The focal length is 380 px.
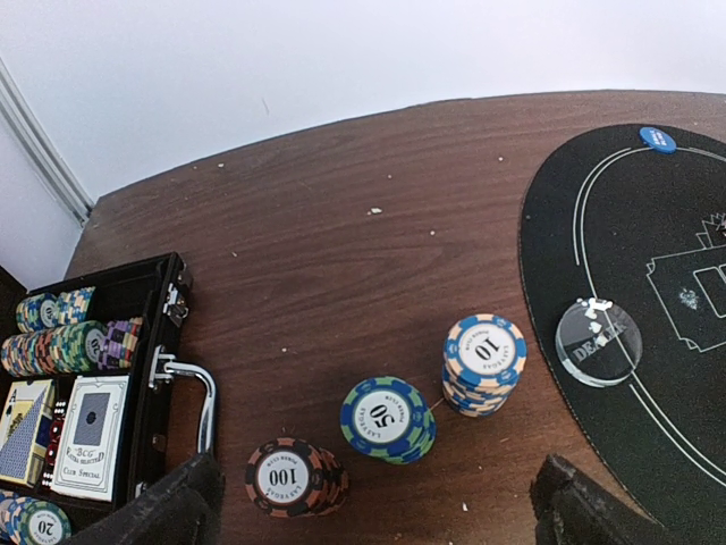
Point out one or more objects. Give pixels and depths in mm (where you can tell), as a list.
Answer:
- clear dealer button (598, 341)
- open black case (165, 375): 223 mm

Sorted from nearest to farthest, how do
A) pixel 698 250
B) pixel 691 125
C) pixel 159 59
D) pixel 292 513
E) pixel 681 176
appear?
1. pixel 292 513
2. pixel 698 250
3. pixel 681 176
4. pixel 159 59
5. pixel 691 125

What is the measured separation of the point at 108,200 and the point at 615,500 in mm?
565

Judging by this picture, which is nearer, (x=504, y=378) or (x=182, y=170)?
(x=504, y=378)

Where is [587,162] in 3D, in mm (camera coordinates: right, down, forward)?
(214, -121, 329)

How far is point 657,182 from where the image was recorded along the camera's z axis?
0.991 ft

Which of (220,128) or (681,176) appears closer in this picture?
(681,176)

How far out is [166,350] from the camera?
0.239 m

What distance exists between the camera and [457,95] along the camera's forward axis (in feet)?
1.415

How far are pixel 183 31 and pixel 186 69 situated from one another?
0.048m

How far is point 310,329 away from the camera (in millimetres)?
260

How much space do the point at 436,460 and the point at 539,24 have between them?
474mm

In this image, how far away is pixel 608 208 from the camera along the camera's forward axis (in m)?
0.289

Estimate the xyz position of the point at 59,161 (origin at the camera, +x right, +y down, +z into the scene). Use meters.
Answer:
(-0.433, -0.168, 0.385)

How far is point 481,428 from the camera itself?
204mm

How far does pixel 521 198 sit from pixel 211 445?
306mm

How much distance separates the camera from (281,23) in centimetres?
33.5

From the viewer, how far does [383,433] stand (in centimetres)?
16.7
